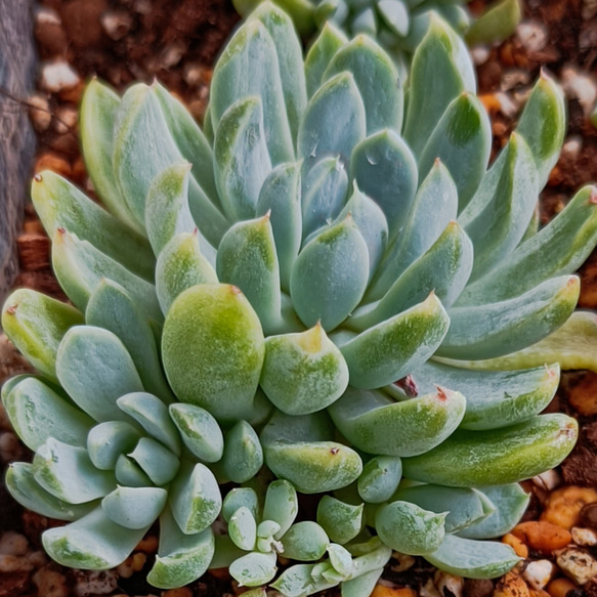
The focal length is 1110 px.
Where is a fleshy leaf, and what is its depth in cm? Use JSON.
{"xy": [497, 453], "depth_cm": 19.0}
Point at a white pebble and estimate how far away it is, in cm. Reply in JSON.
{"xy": [58, 77], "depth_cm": 28.0}
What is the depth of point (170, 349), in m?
0.183
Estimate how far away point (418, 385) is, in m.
0.201
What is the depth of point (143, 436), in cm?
19.2
